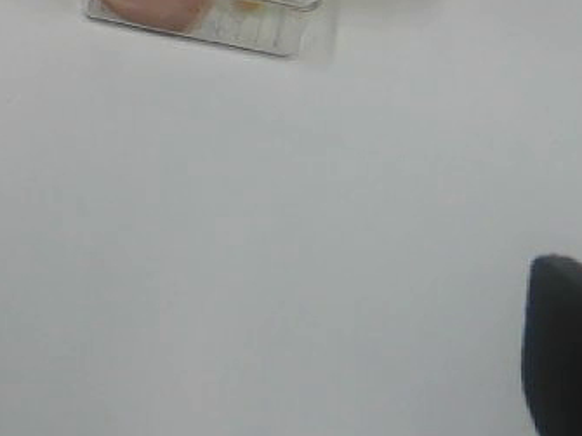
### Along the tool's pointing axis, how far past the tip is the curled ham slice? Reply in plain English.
Ignoring sideways offset, the curled ham slice is ahead of the fingertips along the approach axis by 35.2cm.

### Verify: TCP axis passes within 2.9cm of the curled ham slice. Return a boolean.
false

